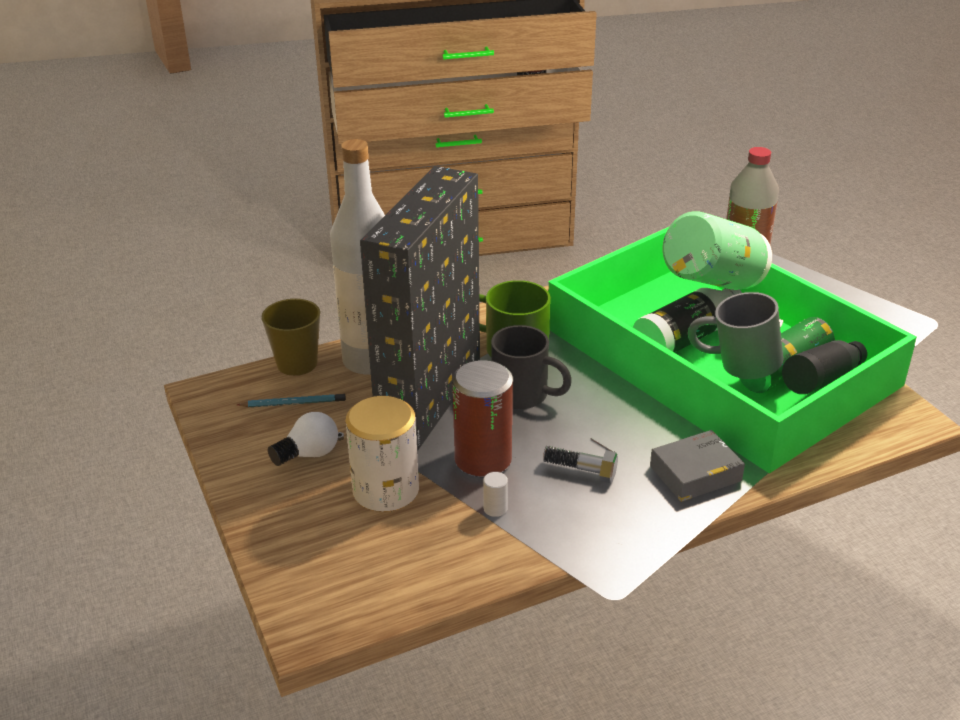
- Does the pencil at 293,400 fall at a range of less than 300 cm from the camera?
- Yes.
- Does the box at 424,293 fall at a range of less than 270 cm from the camera?
- Yes.
- Does the can at 383,453 fall at a range of less than 51 cm from the camera?
- No.
- Does the cup at 293,343 fall at a range of less than 110 cm from the camera?
- No.
- Does point 894,565 fall at a range of less than 100 cm from the camera?
- No.
- Does point 466,377 fall at a range of less than 90 cm from the camera?
- No.
- Is point 733,58 nearer to the point the photo was taken from than point 810,517?
- No.
- Of point 282,267 and point 807,415, is the latter farther from the camera?
- No.
